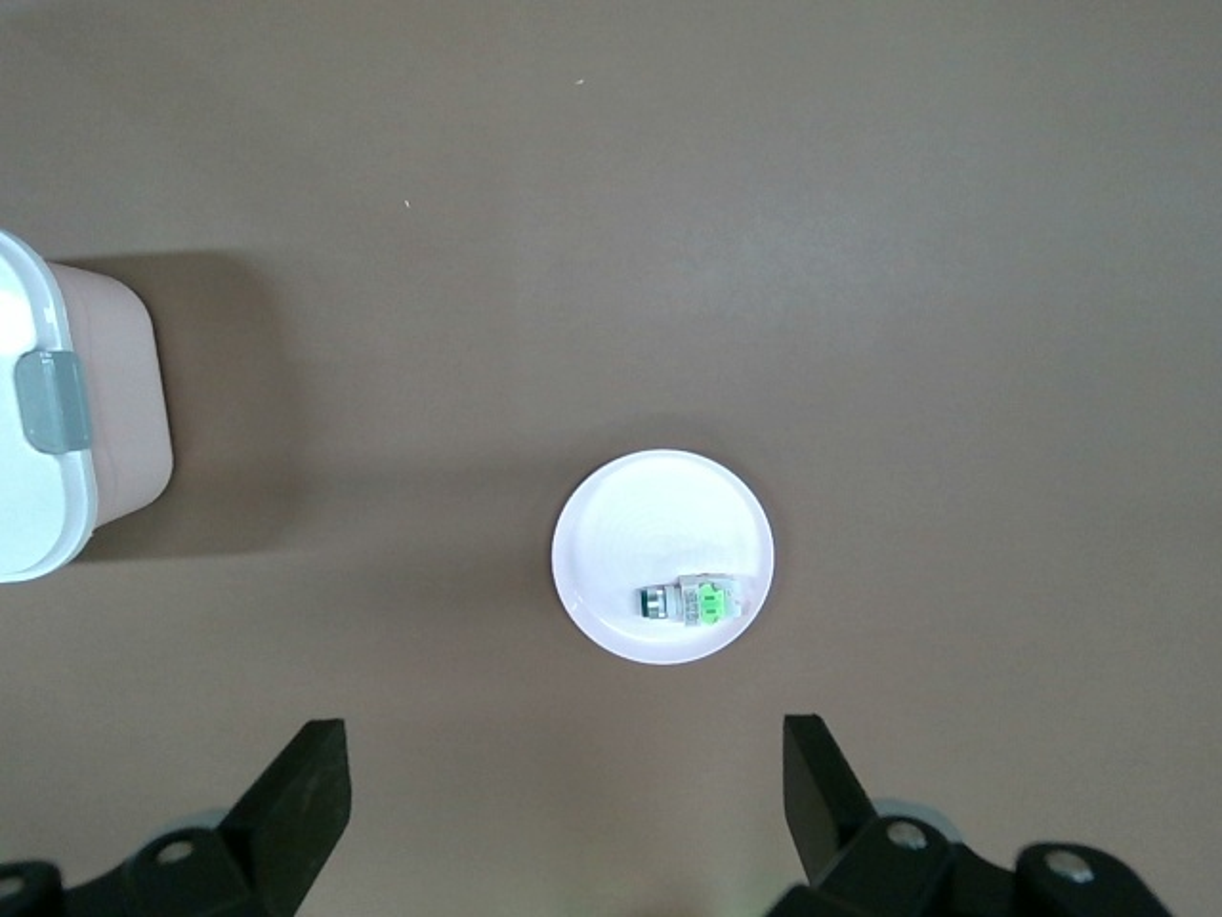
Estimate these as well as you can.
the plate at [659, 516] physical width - 18.4 centimetres
